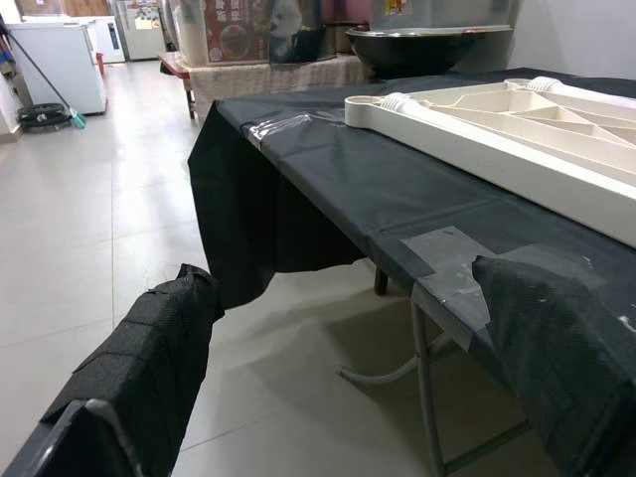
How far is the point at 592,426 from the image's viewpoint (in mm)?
64

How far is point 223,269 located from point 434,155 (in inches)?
25.11

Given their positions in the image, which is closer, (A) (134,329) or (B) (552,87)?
(A) (134,329)

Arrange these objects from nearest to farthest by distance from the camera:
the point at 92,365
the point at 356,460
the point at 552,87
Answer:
the point at 92,365 < the point at 552,87 < the point at 356,460

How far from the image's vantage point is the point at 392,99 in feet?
1.88

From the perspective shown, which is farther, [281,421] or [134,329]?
[281,421]

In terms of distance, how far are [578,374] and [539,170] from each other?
351 mm

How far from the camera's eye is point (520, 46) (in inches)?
42.06

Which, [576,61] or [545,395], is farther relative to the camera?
[576,61]

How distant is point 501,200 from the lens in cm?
39.2

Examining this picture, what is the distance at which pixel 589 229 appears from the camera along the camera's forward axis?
34.2cm

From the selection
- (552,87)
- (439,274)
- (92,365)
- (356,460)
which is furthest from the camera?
(356,460)

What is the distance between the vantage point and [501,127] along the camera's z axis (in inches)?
20.82

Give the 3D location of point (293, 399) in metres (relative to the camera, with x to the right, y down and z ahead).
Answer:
(-0.079, 0.400, 0.991)

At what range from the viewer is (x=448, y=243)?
32.5 centimetres

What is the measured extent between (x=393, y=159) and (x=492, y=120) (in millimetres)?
157

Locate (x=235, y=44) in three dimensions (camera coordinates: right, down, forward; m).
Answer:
(-0.266, -0.564, 1.179)

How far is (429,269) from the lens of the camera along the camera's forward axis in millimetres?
296

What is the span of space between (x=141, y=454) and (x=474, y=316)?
0.22 m

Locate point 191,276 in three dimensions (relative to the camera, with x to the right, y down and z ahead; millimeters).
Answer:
(-31, 9, 93)

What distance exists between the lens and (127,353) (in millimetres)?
68

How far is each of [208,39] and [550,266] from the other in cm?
115.5
